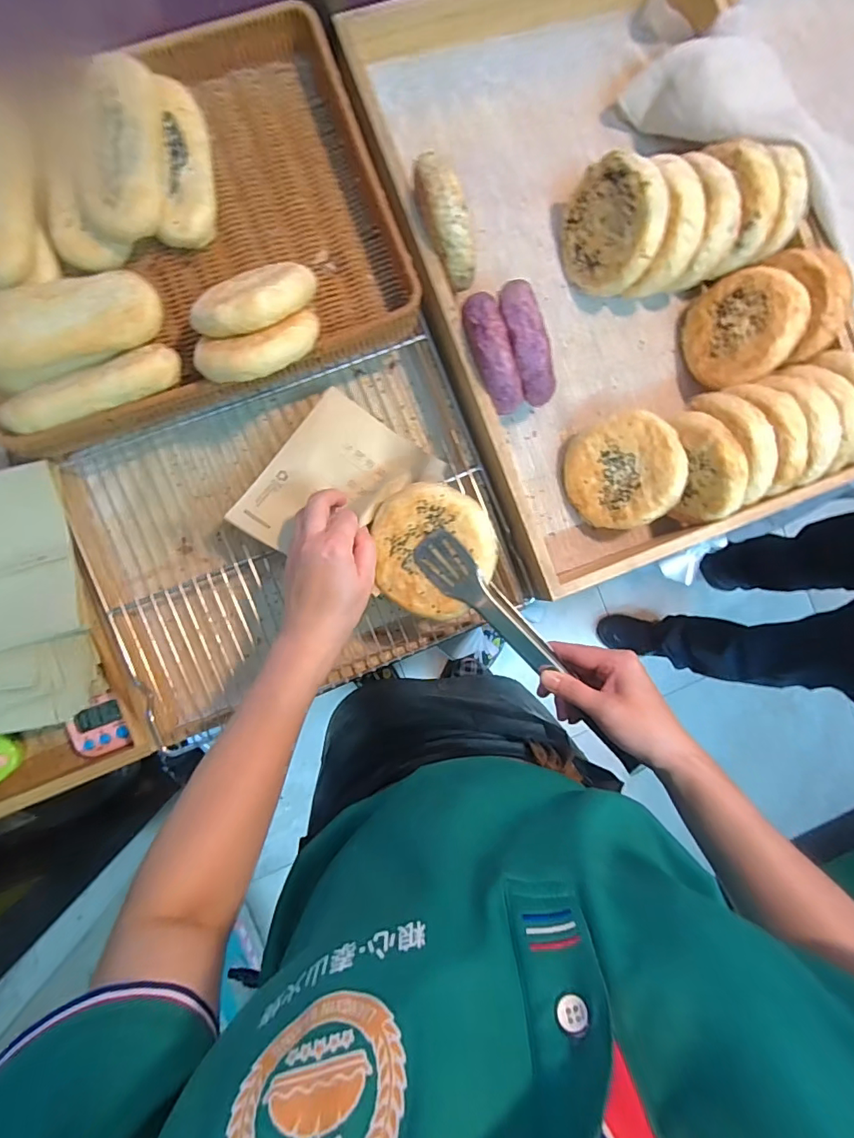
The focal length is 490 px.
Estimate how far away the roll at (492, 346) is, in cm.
46.7
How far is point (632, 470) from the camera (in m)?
0.510
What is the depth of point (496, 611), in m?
0.408
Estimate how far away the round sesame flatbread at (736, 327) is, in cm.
52.8
